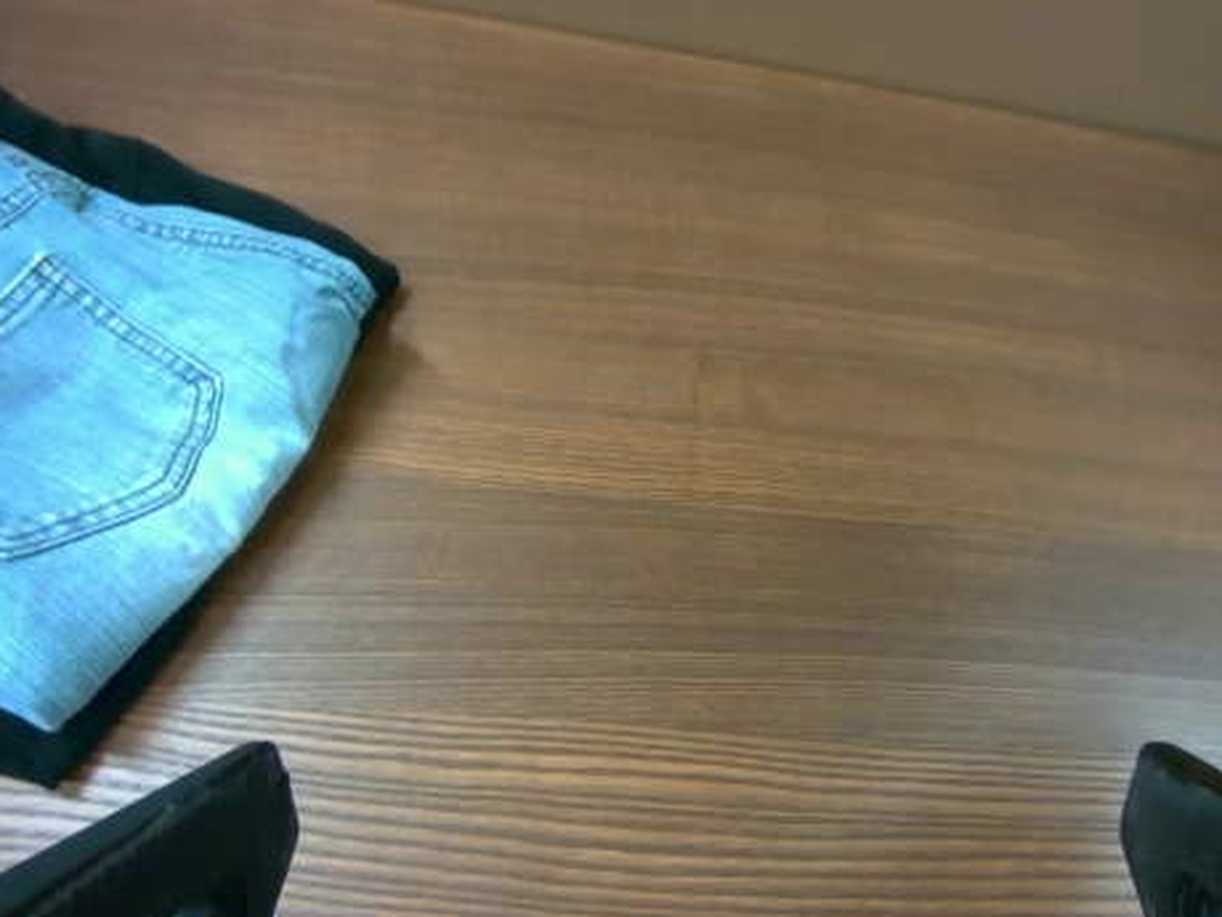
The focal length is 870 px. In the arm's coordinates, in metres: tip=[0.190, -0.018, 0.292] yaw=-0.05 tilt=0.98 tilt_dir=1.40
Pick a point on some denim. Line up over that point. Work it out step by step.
Denim: at (110, 336)
Spot straight below the gripper: (572, 914)
Error right in the picture ≈ -0.237 m
Error up in the picture ≈ 0.231 m
Picture right, in the arm's axes = (cos(yaw), sin(yaw)) = (cos(-0.05), sin(-0.05)) = (0.999, -0.050)
Picture up, in the arm's axes = (-sin(yaw), cos(yaw)) = (0.050, 0.999)
Move = error right × picture right + error up × picture up = -0.237 × (0.999, -0.050) + 0.231 × (0.050, 0.999) = (-0.225, 0.243) m
New position = tip + move = (0.190, -0.018) + (-0.225, 0.243) = (-0.035, 0.225) m
Length of the move = √((-0.225)² + 0.243²) = 0.331 m
Lined up to begin with (within 0.02 m)? 0.331 ≥ 0.02, so no
